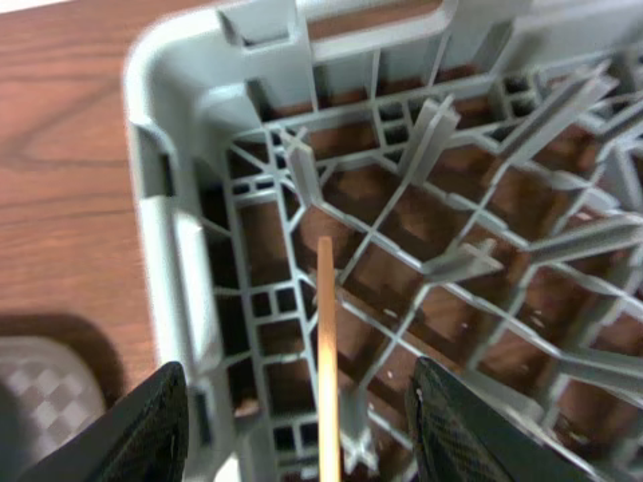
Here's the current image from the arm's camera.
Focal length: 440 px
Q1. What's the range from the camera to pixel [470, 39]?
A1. Maybe 20.9 centimetres.

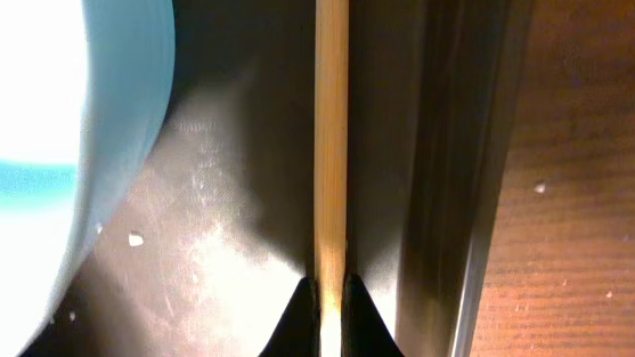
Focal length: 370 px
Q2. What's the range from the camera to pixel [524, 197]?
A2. Maybe 9.0 centimetres.

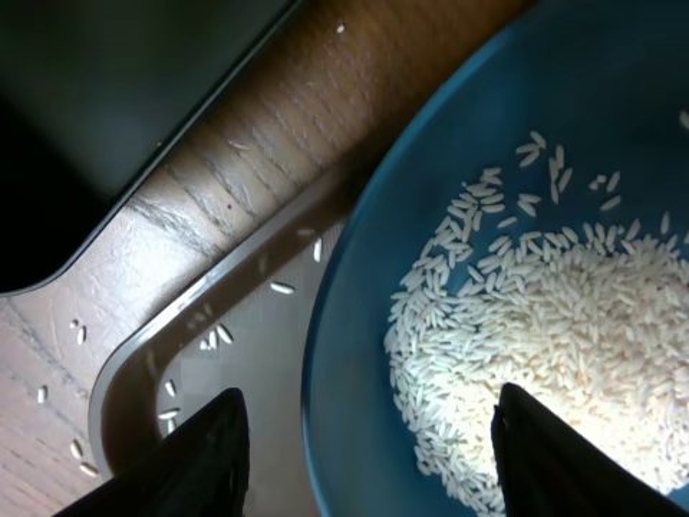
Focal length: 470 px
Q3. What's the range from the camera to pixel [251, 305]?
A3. Maybe 14.7 centimetres.

